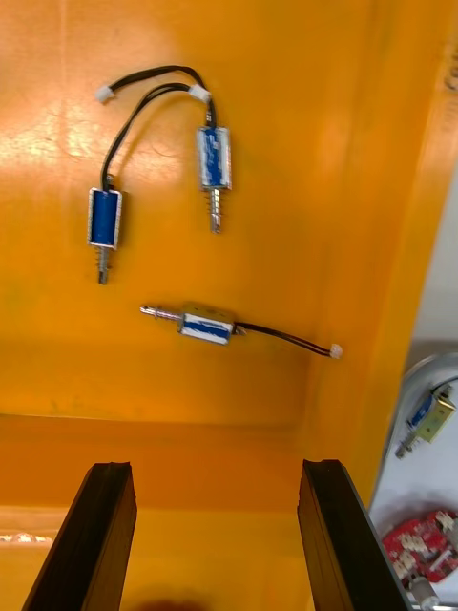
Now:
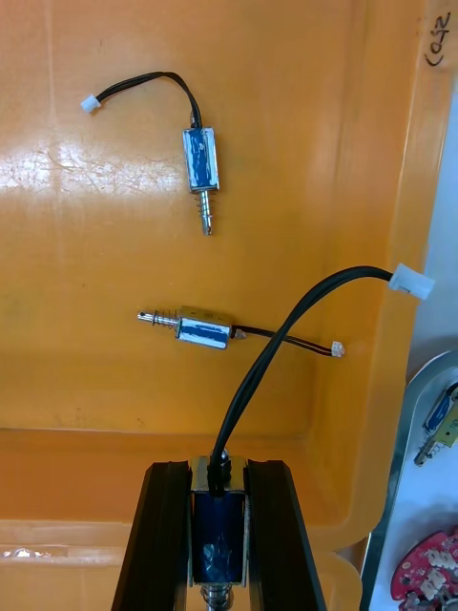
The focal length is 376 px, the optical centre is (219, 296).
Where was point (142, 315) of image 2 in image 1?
[145, 308]
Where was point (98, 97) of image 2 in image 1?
[112, 87]
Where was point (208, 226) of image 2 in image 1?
[216, 225]
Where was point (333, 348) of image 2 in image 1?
[332, 350]
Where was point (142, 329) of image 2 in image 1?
[145, 322]
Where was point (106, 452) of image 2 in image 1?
[104, 440]
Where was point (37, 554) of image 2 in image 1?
[38, 538]
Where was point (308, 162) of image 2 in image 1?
[317, 166]
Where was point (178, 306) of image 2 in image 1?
[181, 301]
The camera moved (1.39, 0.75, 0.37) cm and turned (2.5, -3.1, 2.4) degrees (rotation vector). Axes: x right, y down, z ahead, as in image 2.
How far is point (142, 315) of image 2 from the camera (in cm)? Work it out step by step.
Match in image 1: (145, 308)
Lens distortion: small
Without the rotation = (145, 308) rotated by (-2.5, 3.1, -2.4) degrees = (167, 327)
Disparity in x = 167 - 142 = 25 px
Pixels from centre = 167 - 219 = -52 px
Depth = (focal length * move right - pixels from centre * move ahead) / disparity = (376 * 1.39 - (-52) * 0.37) / 25 = (522.64 - (-19.24)) / 25 = 541.88 / 25 = 21.7 cm
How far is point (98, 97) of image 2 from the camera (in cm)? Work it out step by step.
Match in image 1: (112, 87)
Lens distortion: small
Without the rotation = (112, 87) rotated by (-2.5, 3.1, -2.4) degrees = (128, 115)
Disparity in x = 128 - 98 = 30 px
Pixels from centre = 128 - 219 = -91 px
Depth = (focal length * move right - pixels from centre * move ahead) / disparity = (376 * 1.39 - (-91) * 0.37) / 30 = (522.64 - (-33.67)) / 30 = 556.31 / 30 = 18.5 cm
